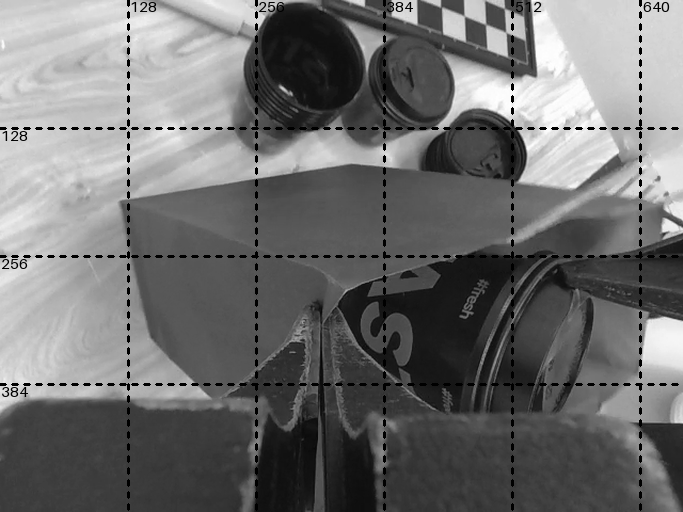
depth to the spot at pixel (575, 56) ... 0.74 m
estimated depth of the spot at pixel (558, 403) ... 0.20 m
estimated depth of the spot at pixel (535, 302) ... 0.17 m
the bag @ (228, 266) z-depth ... 0.20 m
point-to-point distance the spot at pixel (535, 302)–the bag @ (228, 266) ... 0.12 m
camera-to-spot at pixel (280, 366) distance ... 0.09 m
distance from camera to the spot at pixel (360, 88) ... 0.36 m
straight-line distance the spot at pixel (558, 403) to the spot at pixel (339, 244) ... 0.12 m
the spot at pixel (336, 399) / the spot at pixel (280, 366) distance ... 0.02 m
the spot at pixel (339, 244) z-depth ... 0.17 m
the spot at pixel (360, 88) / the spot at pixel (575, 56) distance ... 0.56 m
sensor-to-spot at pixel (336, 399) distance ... 0.08 m
